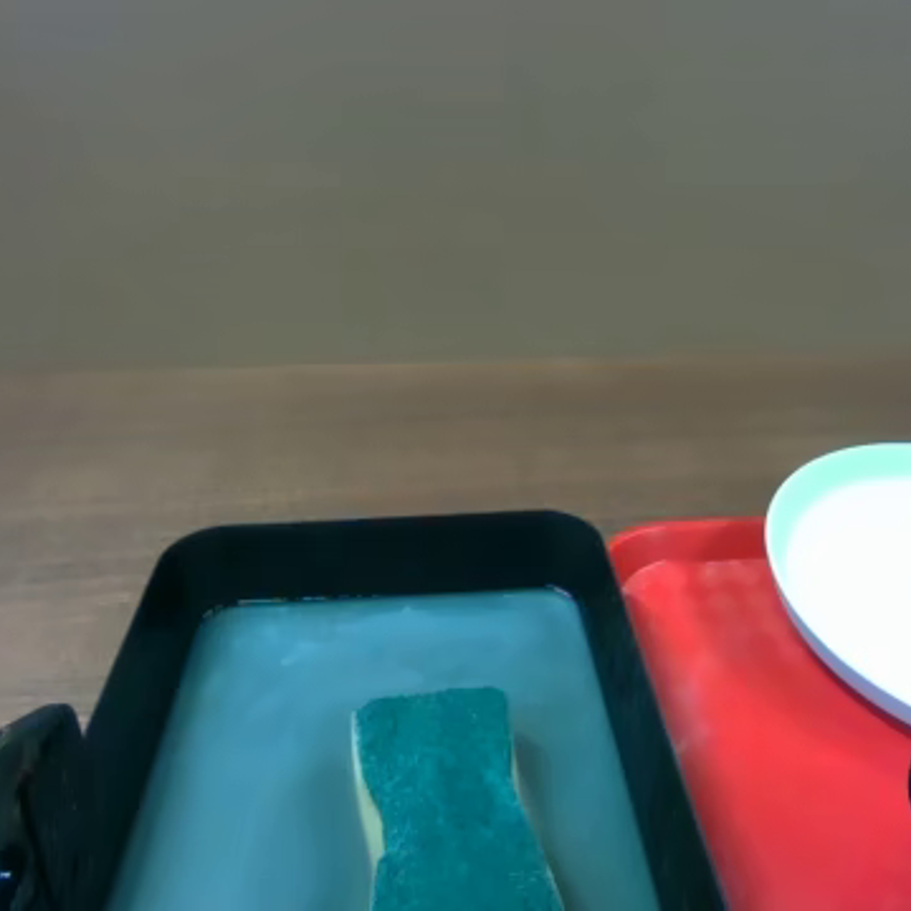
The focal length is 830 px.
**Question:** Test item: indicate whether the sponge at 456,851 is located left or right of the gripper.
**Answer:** left

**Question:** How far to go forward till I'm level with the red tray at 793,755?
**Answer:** approximately 15.0 centimetres

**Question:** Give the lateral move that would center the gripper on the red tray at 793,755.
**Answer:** 10.5 centimetres right

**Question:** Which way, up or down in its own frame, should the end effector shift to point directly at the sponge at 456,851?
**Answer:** down

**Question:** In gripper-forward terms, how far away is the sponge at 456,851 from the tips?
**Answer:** approximately 9.0 centimetres

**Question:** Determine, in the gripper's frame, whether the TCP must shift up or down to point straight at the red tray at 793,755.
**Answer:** down

